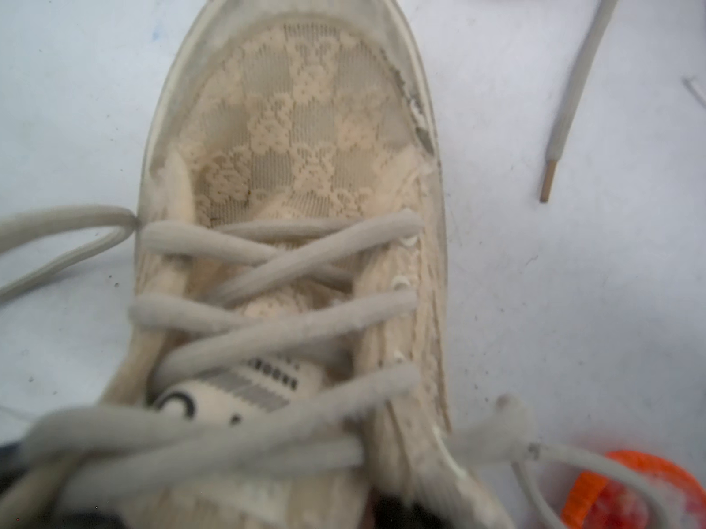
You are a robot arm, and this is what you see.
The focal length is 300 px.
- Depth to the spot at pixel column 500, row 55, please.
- about 13.4 cm
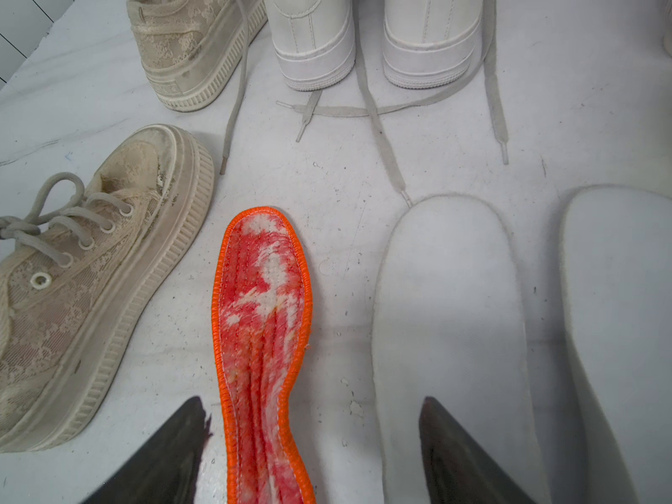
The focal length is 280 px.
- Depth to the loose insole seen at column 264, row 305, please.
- about 19.1 cm
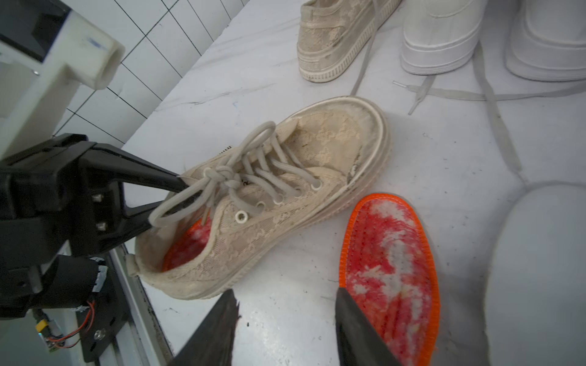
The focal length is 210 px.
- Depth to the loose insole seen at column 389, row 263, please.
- about 17.7 cm
